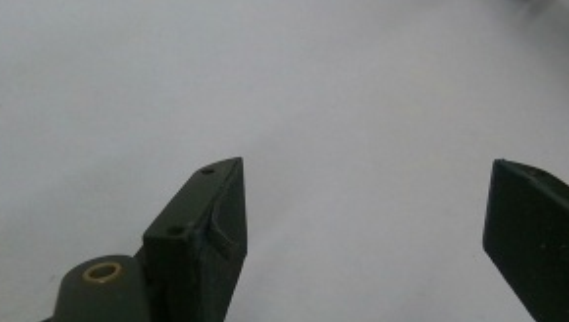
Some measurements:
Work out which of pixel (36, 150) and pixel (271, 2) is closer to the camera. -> Pixel (36, 150), it seems.
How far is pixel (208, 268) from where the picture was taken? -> Maybe 78 millimeters.
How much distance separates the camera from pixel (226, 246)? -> Close to 87 millimeters.
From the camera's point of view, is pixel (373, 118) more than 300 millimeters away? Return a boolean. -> false
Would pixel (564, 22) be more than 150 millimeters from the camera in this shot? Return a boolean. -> true
